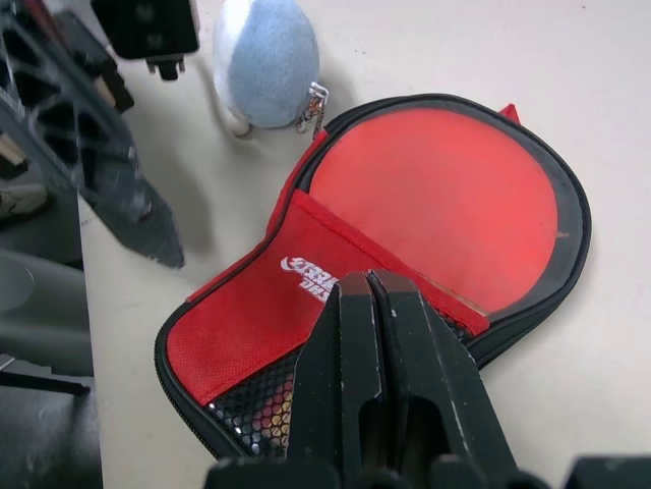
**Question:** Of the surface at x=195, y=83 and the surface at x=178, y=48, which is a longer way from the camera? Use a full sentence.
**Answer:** Seen from the camera, of the surface at x=195, y=83 and the surface at x=178, y=48 the further one is the surface at x=195, y=83.

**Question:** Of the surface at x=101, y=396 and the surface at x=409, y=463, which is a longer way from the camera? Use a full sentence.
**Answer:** Seen from the camera, of the surface at x=101, y=396 and the surface at x=409, y=463 the further one is the surface at x=101, y=396.

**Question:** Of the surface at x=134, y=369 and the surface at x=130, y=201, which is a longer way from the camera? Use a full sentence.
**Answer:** Seen from the camera, of the surface at x=134, y=369 and the surface at x=130, y=201 the further one is the surface at x=134, y=369.

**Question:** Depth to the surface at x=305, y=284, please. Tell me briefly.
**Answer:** The camera is separated from the surface at x=305, y=284 by 183mm.

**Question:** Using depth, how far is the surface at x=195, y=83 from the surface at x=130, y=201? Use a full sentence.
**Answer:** The distance from the surface at x=195, y=83 to the surface at x=130, y=201 is 184mm.

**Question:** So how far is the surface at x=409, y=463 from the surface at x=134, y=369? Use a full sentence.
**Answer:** The estimated distance from the surface at x=134, y=369 to the surface at x=409, y=463 is 168mm.

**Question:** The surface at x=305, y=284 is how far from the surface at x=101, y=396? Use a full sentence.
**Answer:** In the real scene, the surface at x=101, y=396 and the surface at x=305, y=284 are separated by 110mm, point to point.

